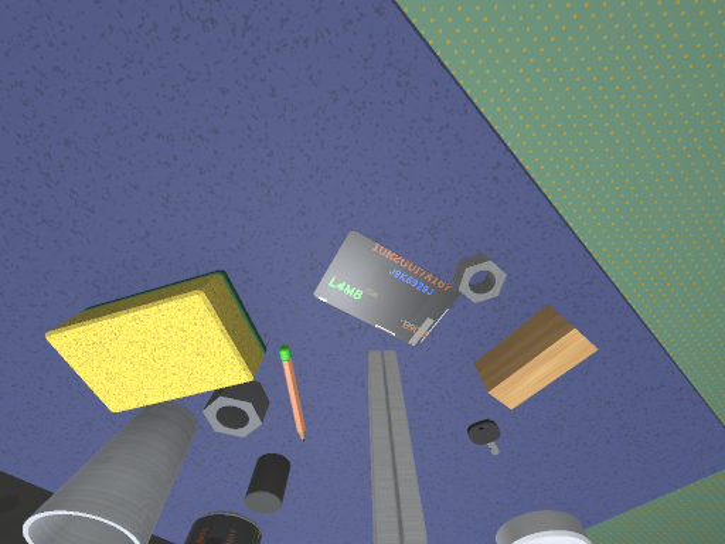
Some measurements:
Prompt: Do you need to move left to be aligned with the nut near (484, 285)? True or false?
Response: false

Prompt: Do you need to move left to be aligned with the sponge near (163, 343)? True or false?
Response: true

Prompt: Do you need to move left to be aligned with the pencil near (293, 388)? True or false?
Response: true

Prompt: Do you need to move left to be aligned with the nut near (235, 417)? True or false?
Response: true

Prompt: Do you need to move left to be aligned with the key near (484, 434)? True or false?
Response: false

Prompt: Do you need to move left to be aligned with the cylinder near (268, 483)? True or false?
Response: true

Prompt: Is the block near (533, 357) inside 60 millimeters of the manipulator's finger tips? True or false?
Response: false

